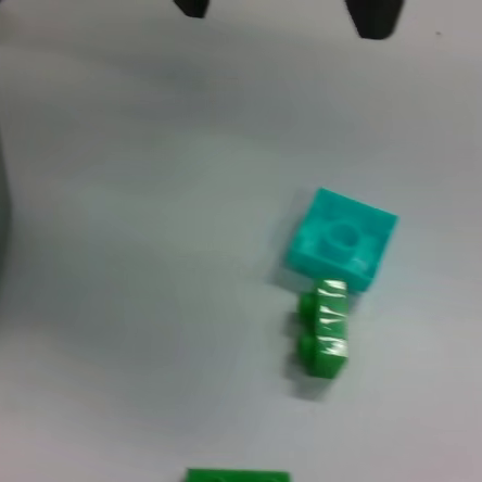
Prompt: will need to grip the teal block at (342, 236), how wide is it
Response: 3.1 centimetres

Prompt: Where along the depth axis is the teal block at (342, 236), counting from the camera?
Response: 24.5 centimetres

